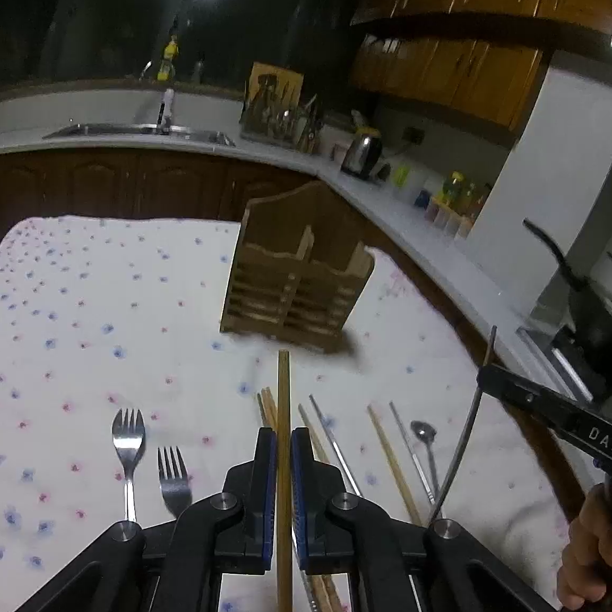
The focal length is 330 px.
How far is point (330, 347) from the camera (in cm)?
42.9
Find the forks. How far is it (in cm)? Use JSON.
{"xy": [128, 443], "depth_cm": 25.2}
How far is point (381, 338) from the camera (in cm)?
48.2
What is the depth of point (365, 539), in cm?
6.2
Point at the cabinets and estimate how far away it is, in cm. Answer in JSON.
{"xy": [94, 183], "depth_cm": 97.2}
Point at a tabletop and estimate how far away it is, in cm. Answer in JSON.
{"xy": [67, 321], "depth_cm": 32.5}
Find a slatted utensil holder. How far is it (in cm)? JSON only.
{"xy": [298, 289], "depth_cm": 35.6}
